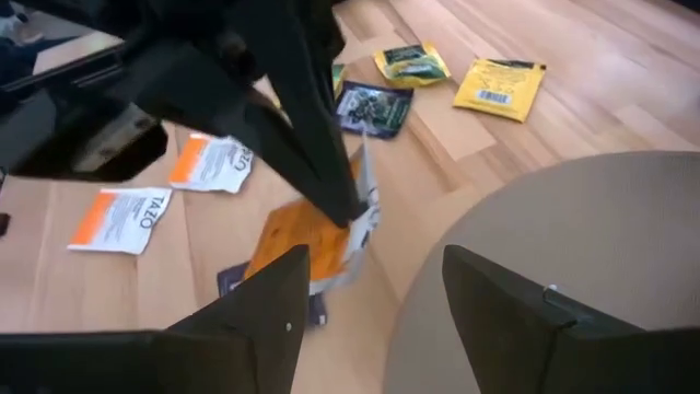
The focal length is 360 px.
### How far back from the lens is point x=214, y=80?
roughly 11.6 centimetres

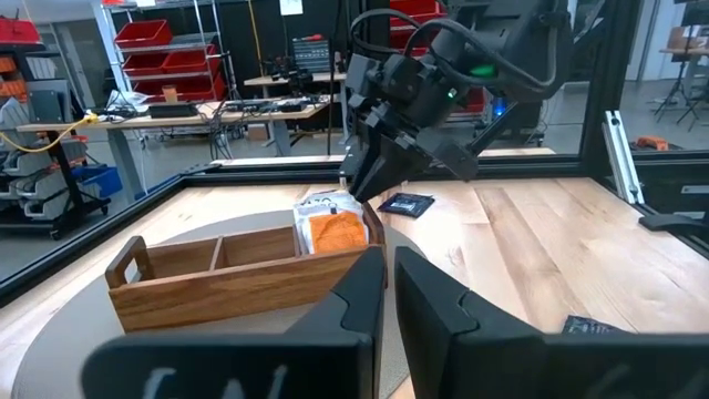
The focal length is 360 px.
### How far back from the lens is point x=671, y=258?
roughly 36.7 centimetres

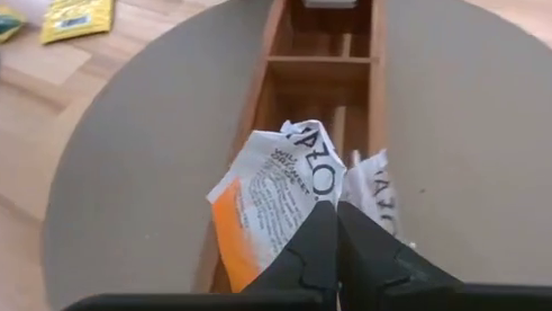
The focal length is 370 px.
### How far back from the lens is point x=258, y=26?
roughly 32.8 centimetres

